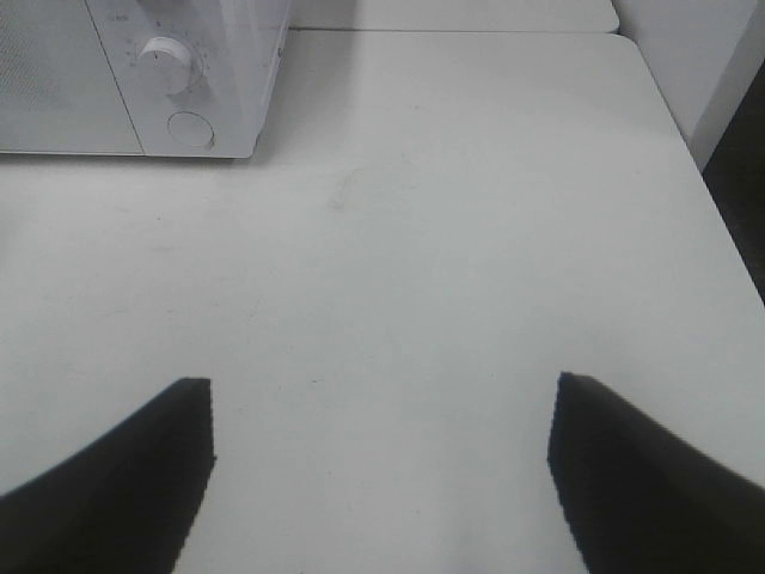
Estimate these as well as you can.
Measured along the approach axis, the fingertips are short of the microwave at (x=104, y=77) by 38.2 centimetres.
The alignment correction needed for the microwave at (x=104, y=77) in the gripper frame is 20.3 centimetres left and 4.2 centimetres up.
